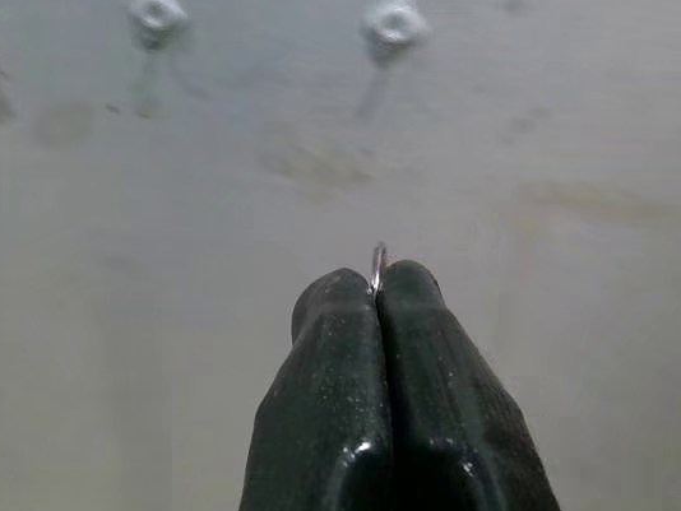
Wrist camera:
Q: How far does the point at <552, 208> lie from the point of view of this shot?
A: 54.2 cm.
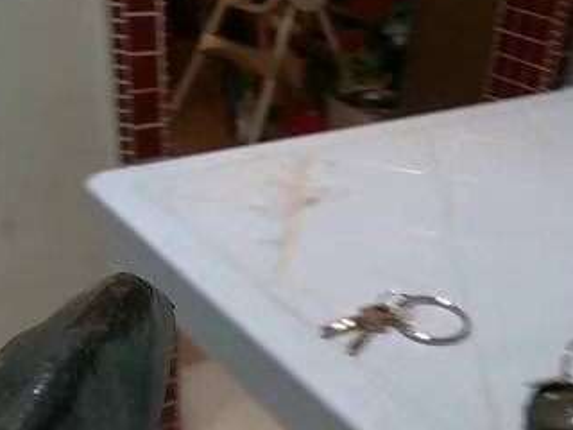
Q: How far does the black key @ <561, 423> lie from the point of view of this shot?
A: 29.9 cm.
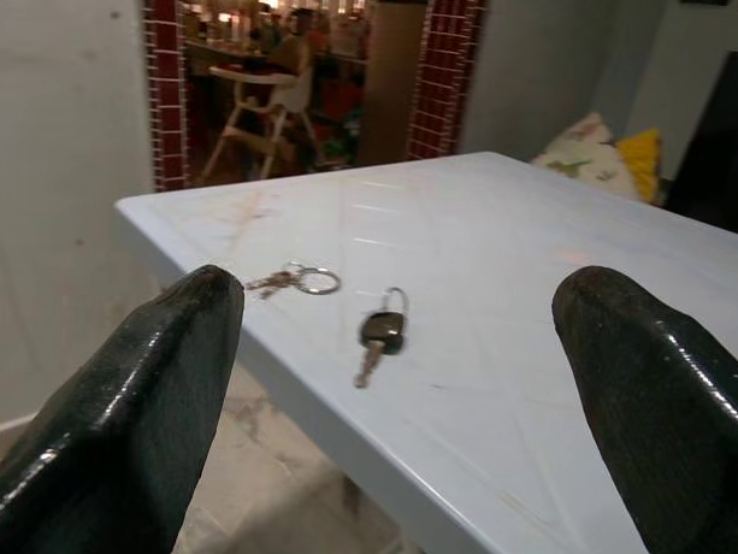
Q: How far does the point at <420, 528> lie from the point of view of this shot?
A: 25.7 cm.
